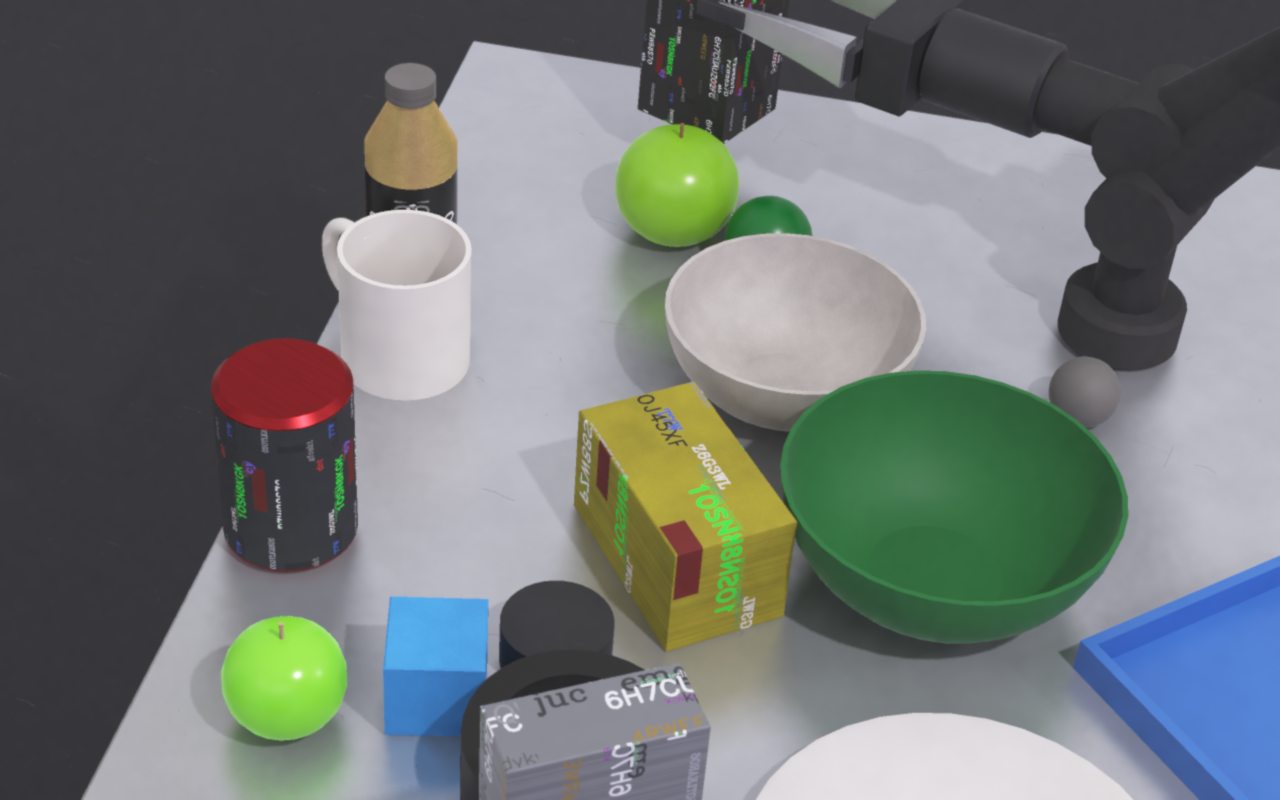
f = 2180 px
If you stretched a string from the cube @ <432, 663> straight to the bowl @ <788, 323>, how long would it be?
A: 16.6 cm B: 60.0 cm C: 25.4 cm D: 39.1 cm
D

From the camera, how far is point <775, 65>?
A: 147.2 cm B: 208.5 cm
A

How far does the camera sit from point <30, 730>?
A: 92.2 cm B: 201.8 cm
B

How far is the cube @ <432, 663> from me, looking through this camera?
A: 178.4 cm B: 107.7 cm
B

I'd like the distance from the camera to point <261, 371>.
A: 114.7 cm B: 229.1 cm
A

